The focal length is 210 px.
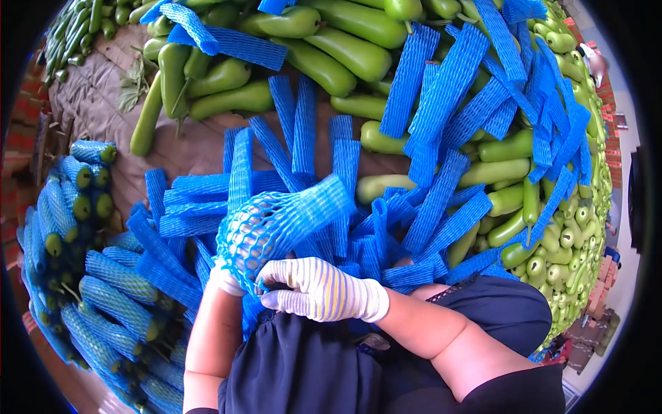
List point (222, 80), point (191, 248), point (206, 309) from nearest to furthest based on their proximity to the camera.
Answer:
point (206, 309)
point (222, 80)
point (191, 248)

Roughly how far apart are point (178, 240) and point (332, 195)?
38.7 centimetres

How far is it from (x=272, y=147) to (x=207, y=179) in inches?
5.79

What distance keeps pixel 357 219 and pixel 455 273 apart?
0.980 ft

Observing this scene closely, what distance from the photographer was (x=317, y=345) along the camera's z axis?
187 millimetres

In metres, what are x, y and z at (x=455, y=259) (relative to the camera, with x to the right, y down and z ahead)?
(0.366, 0.162, 0.483)

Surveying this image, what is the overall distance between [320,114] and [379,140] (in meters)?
0.146

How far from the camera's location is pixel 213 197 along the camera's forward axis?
1.248 feet

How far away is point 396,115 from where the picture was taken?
375 mm

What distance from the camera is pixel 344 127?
1.440ft

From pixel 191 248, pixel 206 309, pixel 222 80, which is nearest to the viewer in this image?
pixel 206 309

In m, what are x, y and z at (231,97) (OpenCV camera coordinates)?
(-0.197, -0.223, 0.389)

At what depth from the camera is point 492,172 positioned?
1.236 ft

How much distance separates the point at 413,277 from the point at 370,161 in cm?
28.2

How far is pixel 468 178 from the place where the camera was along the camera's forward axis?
418mm

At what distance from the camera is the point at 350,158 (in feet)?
1.379

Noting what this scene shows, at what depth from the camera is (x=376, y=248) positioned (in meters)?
0.421

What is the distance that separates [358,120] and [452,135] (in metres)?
0.213

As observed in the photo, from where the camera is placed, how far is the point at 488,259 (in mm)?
448

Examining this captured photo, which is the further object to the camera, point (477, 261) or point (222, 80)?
point (477, 261)

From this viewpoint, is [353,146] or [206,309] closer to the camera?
[206,309]

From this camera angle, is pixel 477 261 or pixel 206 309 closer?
pixel 206 309

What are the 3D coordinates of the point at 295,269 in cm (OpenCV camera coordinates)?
(-2.6, 6.9, 20.3)
